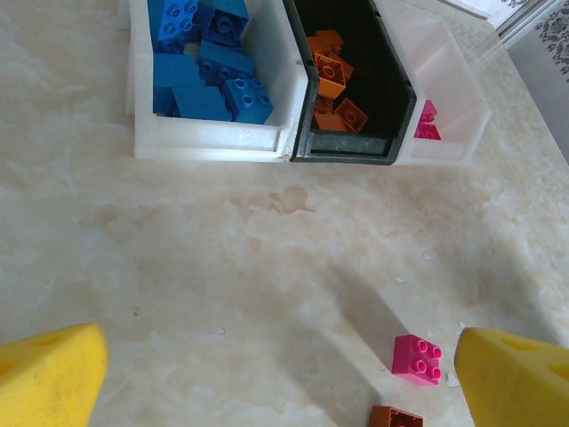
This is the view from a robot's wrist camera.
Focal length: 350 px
**Question:** Determine whether the loose pink lego is narrower than 7.9 centimeters.
**Answer:** Yes

**Question:** How far off is the bins @ column 208, row 140 from the loose pink lego @ column 416, row 358 in centimetres?
**Answer:** Around 23.3 centimeters

